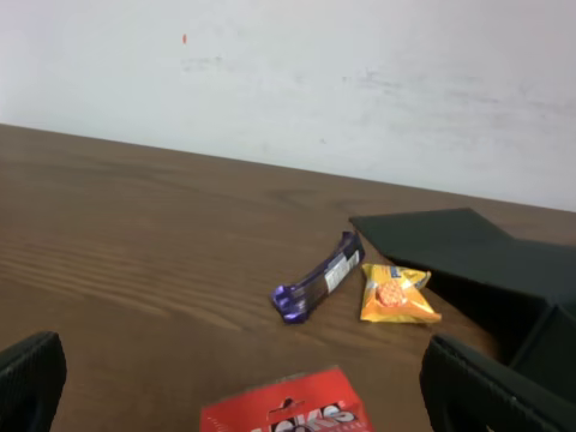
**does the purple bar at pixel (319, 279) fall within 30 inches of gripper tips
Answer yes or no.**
yes

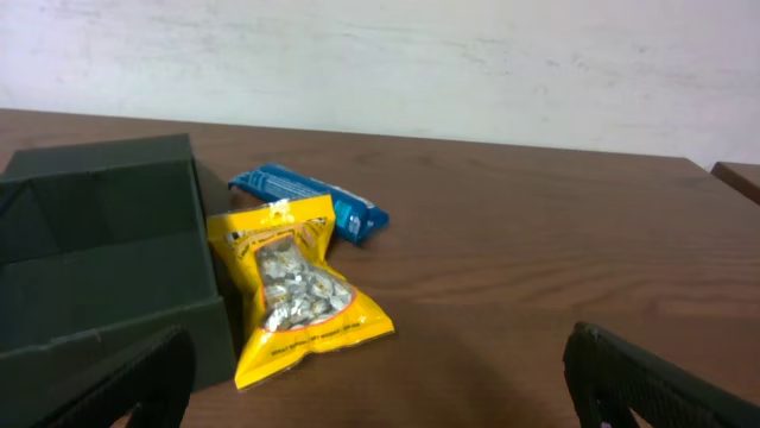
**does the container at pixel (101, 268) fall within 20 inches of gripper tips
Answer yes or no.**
yes

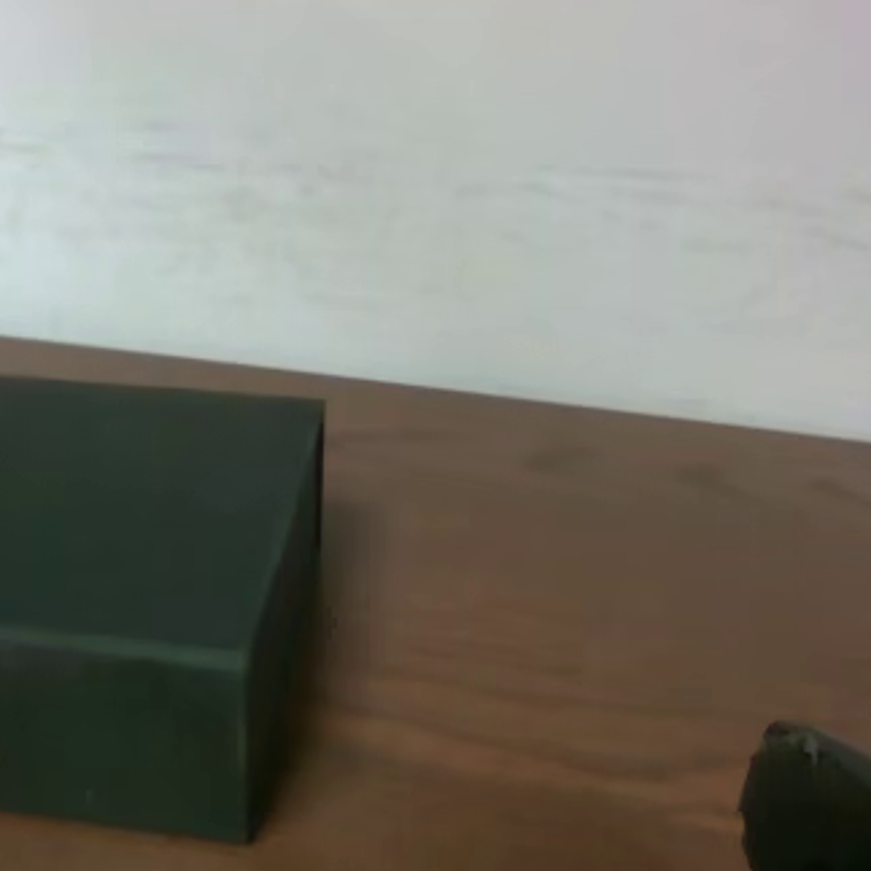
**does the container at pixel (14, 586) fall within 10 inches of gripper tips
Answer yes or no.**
yes

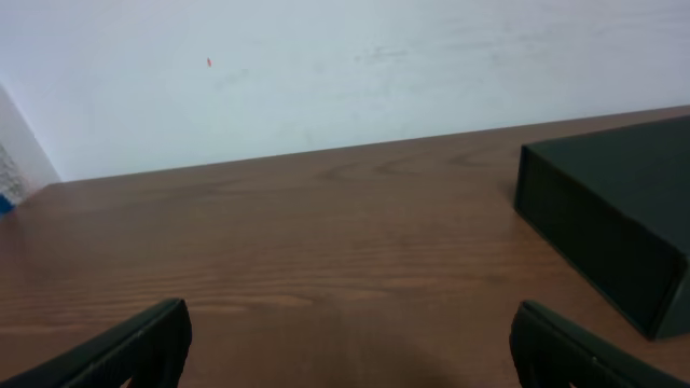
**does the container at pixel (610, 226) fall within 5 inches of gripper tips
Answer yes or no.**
no

